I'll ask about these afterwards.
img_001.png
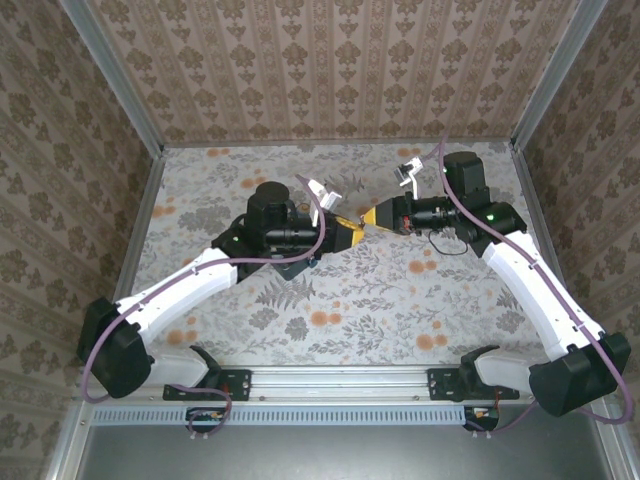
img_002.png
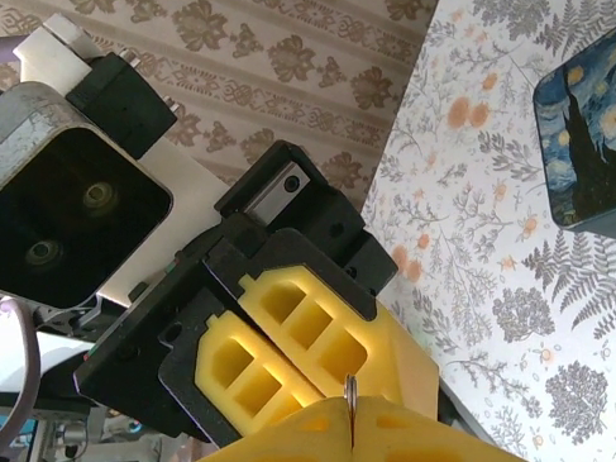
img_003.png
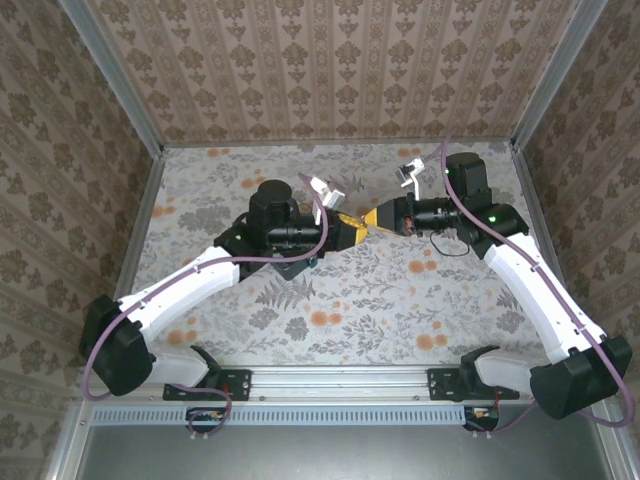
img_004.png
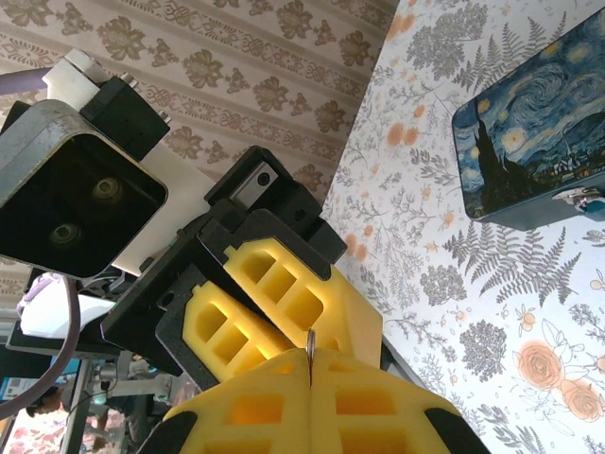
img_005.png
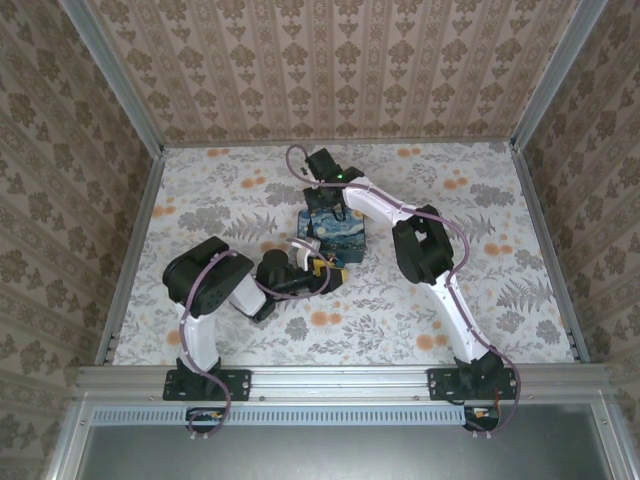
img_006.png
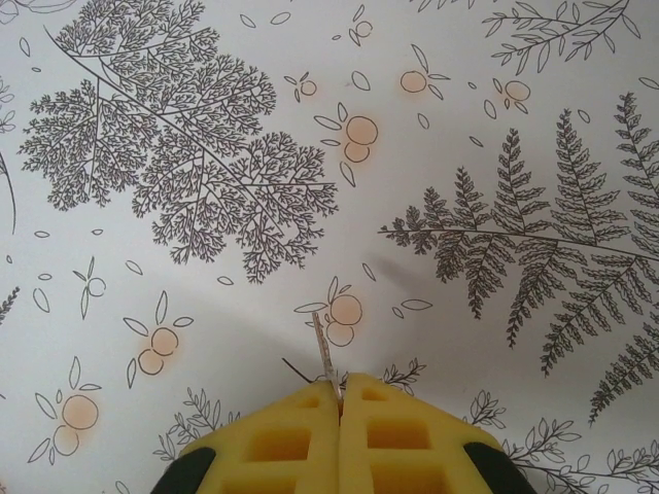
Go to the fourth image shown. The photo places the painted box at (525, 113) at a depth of 320 mm.
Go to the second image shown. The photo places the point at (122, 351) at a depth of 153 mm.
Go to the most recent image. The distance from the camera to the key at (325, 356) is 126 mm.
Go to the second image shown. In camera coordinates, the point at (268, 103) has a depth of 743 mm.
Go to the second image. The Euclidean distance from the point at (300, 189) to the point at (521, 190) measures 366 mm.
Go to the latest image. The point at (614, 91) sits 128 mm from the camera.
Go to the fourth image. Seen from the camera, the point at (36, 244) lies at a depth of 108 mm.
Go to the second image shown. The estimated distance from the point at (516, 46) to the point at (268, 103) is 362 mm.
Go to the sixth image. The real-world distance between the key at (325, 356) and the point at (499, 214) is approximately 71 mm.
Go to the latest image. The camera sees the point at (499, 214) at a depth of 127 mm.
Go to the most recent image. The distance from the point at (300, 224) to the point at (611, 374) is 104 mm.
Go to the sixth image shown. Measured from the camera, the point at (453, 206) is 129 mm away.
